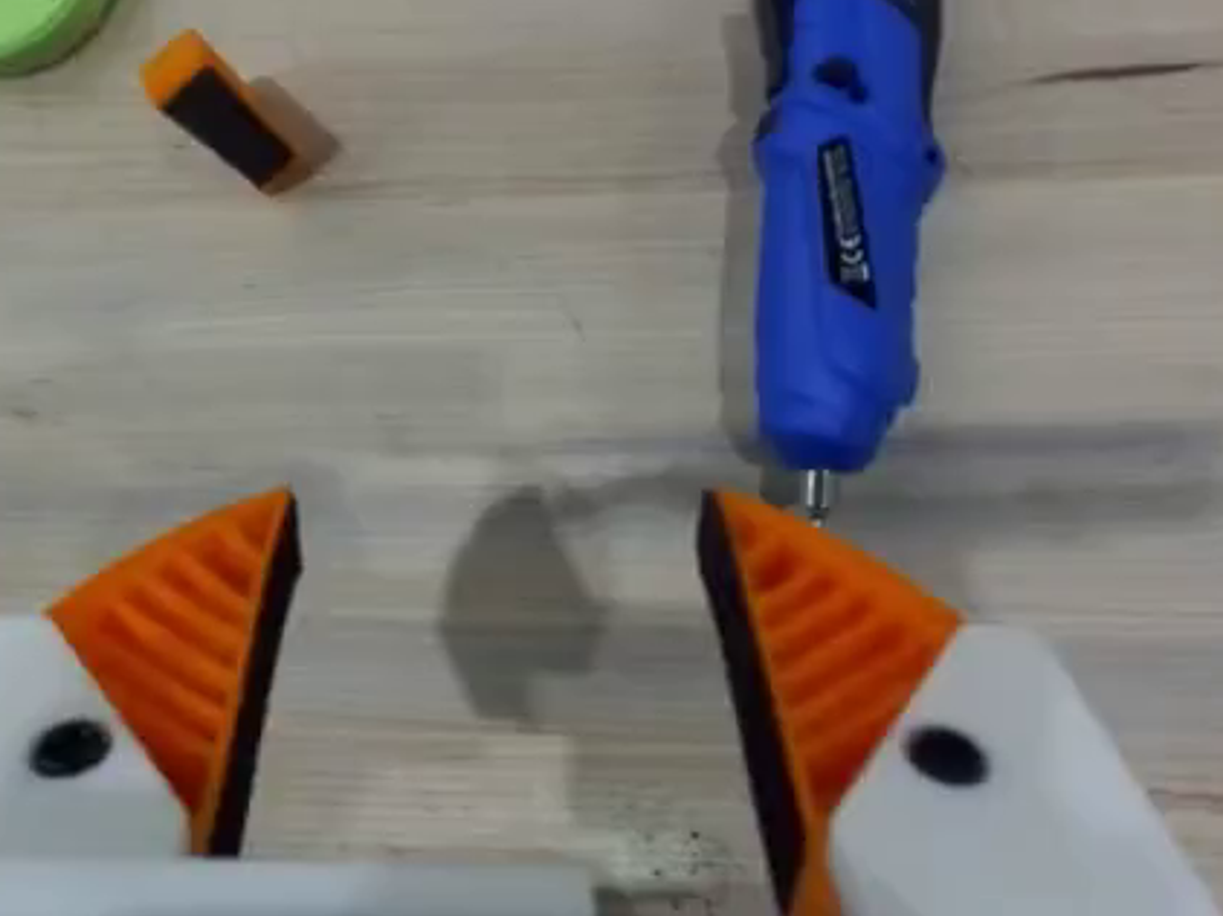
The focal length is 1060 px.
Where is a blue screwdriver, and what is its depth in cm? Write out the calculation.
Location: (847, 149)
Opposite edges: (763, 236), (917, 236)
Apparent span = 917 − 763 = 154 px
Real span ≈ 4.4 cm
Depth = focal length × real span / apparent span = 1060 × 4.4 / 154 = 30.3 cm
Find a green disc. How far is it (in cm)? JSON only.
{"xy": [1, 24], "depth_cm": 37.2}
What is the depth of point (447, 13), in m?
0.371
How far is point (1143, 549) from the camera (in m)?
0.335
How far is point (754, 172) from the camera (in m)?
0.355
